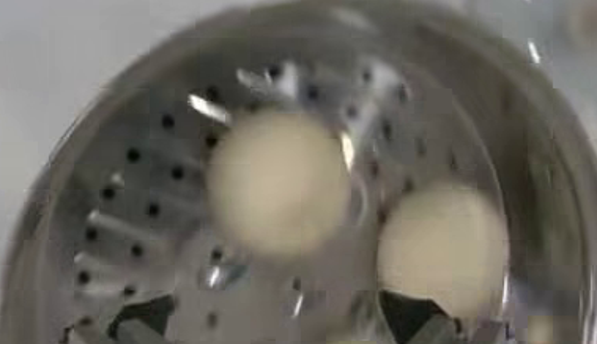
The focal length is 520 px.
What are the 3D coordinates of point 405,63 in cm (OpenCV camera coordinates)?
(5.8, -5.9, 29.4)

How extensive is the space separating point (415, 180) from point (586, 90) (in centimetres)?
31.7

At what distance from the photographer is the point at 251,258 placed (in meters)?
0.29

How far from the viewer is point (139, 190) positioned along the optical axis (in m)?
0.26

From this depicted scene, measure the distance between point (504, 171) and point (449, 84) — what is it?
61mm

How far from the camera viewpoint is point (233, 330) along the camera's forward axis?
28.9 cm

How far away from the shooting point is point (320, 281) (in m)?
0.30

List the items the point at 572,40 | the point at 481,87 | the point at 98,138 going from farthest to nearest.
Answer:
the point at 572,40
the point at 481,87
the point at 98,138

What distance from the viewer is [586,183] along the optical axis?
26.9 centimetres

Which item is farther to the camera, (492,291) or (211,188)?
(492,291)

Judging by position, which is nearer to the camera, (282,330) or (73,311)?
(73,311)

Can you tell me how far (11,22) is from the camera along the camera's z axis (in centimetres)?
36.3

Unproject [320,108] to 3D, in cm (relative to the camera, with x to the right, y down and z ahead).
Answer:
(1.1, -3.5, 29.1)

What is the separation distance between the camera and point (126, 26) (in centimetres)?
39.0

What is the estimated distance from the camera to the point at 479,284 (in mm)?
292

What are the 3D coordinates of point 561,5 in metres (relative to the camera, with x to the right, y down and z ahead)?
(0.247, -0.156, 0.514)

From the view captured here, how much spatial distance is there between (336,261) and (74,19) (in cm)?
26.1

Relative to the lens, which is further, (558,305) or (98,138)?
(558,305)

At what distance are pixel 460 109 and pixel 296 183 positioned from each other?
0.384ft

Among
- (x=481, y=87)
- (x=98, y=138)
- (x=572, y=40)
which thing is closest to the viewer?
(x=98, y=138)

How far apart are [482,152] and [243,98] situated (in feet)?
0.47

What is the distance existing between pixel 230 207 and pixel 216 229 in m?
0.04

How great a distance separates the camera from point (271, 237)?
24.9 centimetres
